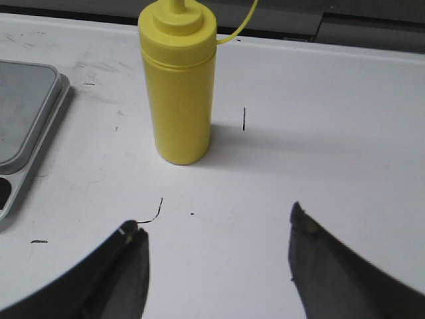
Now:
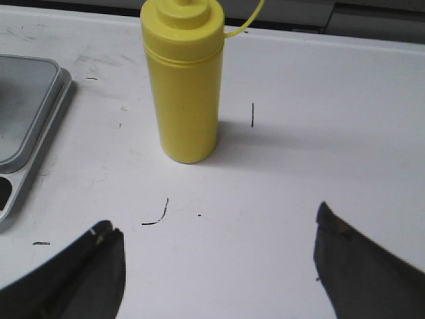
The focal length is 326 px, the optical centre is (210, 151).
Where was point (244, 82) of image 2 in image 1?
[237, 87]
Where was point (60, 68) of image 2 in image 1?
[58, 74]
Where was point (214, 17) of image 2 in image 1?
[207, 25]
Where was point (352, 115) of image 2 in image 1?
[339, 119]
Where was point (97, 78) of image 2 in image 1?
[94, 84]
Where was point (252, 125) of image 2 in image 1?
[243, 129]
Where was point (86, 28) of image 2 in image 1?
[84, 36]
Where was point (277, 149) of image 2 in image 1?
[268, 151]
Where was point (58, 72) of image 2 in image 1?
[57, 78]
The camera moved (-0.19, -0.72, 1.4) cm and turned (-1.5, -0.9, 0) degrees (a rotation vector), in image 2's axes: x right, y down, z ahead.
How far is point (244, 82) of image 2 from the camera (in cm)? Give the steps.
In image 1: (237, 87)
Lens distortion: small
Corrected for the turn = (237, 87) rotated by (1.5, 0.9, 0) degrees = (242, 78)
Parallax in y = 78 - 82 = -4 px, too small to triangulate
Depth: about 42.9 cm
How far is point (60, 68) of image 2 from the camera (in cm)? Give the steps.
In image 1: (58, 74)
Lens distortion: small
Corrected for the turn = (58, 74) rotated by (1.5, 0.9, 0) degrees = (63, 66)
Parallax in x = 63 - 60 = 3 px, too small to triangulate
Depth: about 37.8 cm
